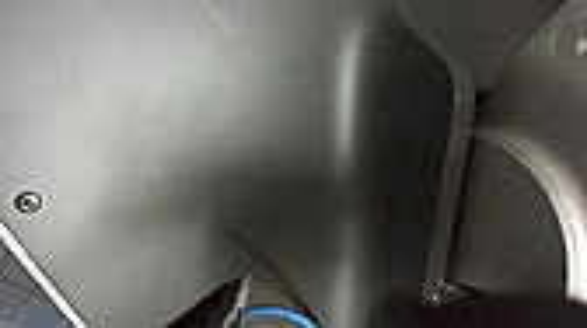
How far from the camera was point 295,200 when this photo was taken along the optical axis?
159 mm

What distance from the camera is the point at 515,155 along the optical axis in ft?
0.392

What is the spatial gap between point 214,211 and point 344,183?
0.220ft

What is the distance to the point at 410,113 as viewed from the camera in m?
0.143

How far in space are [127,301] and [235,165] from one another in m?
0.079

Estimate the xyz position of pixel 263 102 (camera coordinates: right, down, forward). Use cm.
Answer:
(-1.2, -3.4, 15.1)

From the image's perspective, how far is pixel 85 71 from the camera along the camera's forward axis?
5.13 inches

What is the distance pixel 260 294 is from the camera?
0.162m

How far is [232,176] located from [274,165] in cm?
2.1

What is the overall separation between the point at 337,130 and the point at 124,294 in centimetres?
12.8

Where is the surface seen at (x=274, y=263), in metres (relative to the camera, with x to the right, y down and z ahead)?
(-0.008, 0.047, 0.160)

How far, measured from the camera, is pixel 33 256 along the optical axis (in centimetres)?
12.9

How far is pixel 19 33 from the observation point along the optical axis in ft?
0.405

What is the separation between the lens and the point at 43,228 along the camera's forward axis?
129mm

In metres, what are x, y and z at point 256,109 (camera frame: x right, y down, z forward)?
(-0.016, -0.030, 0.151)

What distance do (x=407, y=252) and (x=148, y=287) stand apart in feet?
0.403

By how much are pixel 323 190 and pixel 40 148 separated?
127mm

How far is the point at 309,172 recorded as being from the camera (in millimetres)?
159
